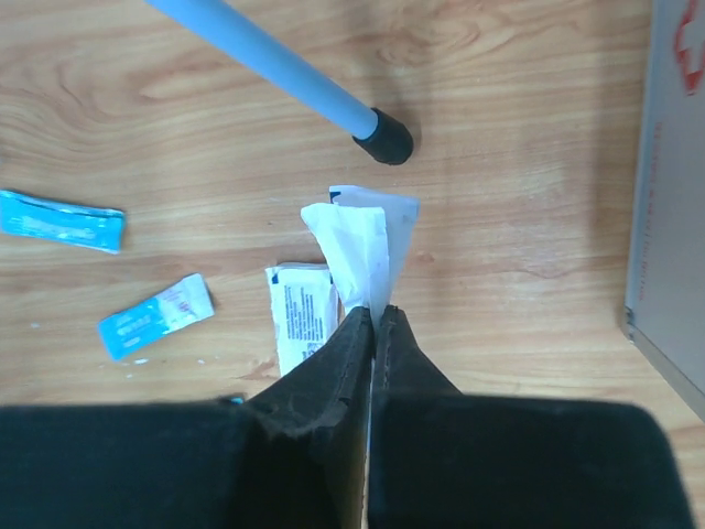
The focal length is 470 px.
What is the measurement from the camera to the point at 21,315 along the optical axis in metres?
0.297

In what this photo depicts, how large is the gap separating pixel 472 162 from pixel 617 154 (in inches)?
2.55

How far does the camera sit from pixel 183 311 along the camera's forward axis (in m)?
0.262

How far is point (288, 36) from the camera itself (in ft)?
0.738

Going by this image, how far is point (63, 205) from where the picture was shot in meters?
0.267

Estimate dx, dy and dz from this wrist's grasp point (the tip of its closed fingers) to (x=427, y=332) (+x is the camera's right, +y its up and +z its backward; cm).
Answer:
(3.3, -1.8, -9.2)

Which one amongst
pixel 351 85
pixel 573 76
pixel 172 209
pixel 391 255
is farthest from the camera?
pixel 172 209

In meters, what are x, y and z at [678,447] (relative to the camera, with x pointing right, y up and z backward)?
(0.164, -0.093, -0.224)

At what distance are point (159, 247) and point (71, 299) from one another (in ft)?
0.224

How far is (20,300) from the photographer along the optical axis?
0.965 feet

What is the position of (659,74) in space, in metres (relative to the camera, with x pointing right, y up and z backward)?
(0.122, 0.076, -0.177)

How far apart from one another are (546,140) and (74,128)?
0.794ft

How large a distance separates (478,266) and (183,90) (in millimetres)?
171

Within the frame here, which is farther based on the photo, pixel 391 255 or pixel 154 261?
pixel 154 261

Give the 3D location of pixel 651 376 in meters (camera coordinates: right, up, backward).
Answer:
(0.147, -0.055, -0.220)

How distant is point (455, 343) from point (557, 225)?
7.7cm

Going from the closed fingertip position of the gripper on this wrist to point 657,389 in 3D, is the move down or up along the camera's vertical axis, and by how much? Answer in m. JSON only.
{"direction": "down", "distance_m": 0.045}

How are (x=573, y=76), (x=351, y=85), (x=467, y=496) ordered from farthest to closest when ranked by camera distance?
(x=351, y=85) > (x=573, y=76) > (x=467, y=496)

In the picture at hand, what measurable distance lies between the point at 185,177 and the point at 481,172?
0.497ft

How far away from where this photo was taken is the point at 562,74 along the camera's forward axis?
0.658ft

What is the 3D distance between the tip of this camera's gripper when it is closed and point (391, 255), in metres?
0.023

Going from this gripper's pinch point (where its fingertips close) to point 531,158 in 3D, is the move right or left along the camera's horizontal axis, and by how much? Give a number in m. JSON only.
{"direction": "right", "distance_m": 0.076}

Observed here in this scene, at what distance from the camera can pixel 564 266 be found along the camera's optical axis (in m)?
0.218

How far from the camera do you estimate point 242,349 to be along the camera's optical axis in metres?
0.268

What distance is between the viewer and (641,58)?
19.2 cm

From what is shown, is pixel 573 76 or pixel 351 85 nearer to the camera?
pixel 573 76

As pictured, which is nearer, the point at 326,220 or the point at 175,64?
the point at 326,220
